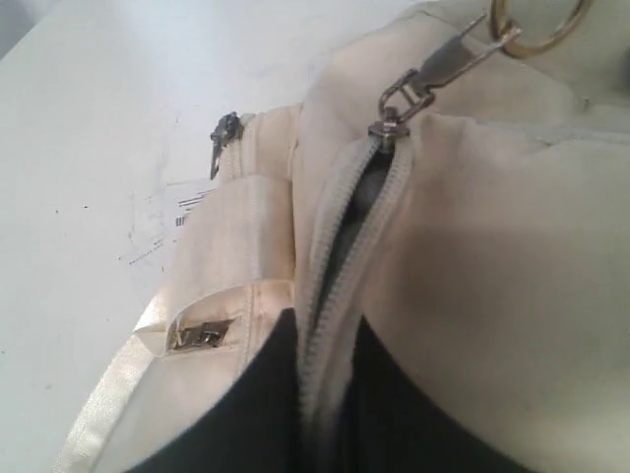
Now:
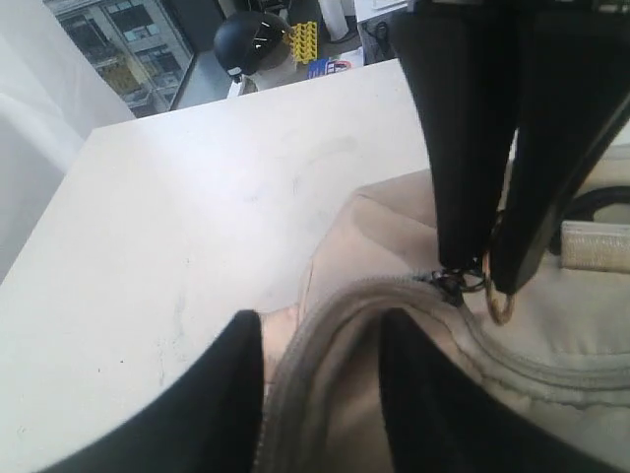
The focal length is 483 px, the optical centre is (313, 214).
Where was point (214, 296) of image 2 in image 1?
[202, 159]
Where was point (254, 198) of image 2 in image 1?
[260, 73]
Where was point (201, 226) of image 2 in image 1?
[195, 90]
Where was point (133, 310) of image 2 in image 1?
[105, 160]
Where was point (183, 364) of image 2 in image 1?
[158, 218]
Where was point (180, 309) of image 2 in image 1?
[161, 167]
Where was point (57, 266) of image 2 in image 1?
[21, 105]
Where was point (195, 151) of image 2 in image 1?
[198, 17]
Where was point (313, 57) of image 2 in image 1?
out of view
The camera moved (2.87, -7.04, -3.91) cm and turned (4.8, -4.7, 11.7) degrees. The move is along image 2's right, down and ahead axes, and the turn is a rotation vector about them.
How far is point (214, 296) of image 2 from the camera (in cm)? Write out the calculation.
Same point in image 1: (202, 159)
Lens distortion: small
With the camera's turn undone = (202, 159) rotated by (-4.8, 4.7, -11.7) degrees = (239, 219)
Shift in y = 219 - 296 = -77 px
Pixels from centre = 219 - 214 = 5 px
Depth = (focal length * move down - pixels from centre * move ahead) / shift = (483 * (-7.04) - 5 * (-3.91)) / (-77) = (-3400.32 - (-19.55)) / (-77) = -3380.77 / (-77) = 43.9 cm
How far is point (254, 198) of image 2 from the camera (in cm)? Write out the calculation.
Same point in image 1: (260, 73)
Lens distortion: small
With the camera's turn undone = (260, 73) rotated by (-4.8, 4.7, -11.7) degrees = (278, 126)
Shift in y = 126 - 198 = -72 px
Pixels from centre = 126 - 214 = -88 px
Depth = (focal length * move down - pixels from centre * move ahead) / shift = (483 * (-7.04) - (-88) * (-3.91)) / (-72) = (-3400.32 - 344.08) / (-72) = -3744.4 / (-72) = 52.0 cm
